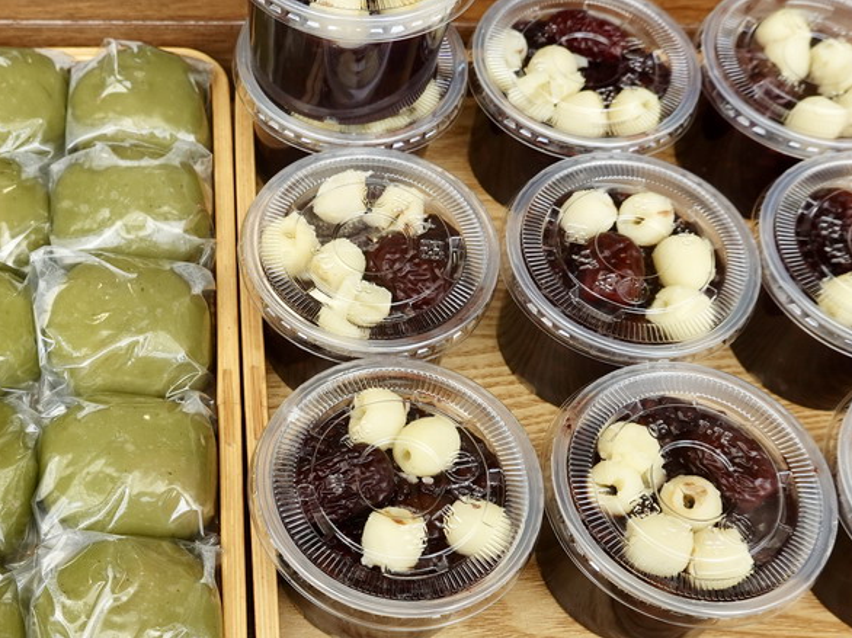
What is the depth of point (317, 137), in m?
0.398
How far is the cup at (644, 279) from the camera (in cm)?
38.8
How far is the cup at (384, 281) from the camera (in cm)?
38.4
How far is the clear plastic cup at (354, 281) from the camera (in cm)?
38.4
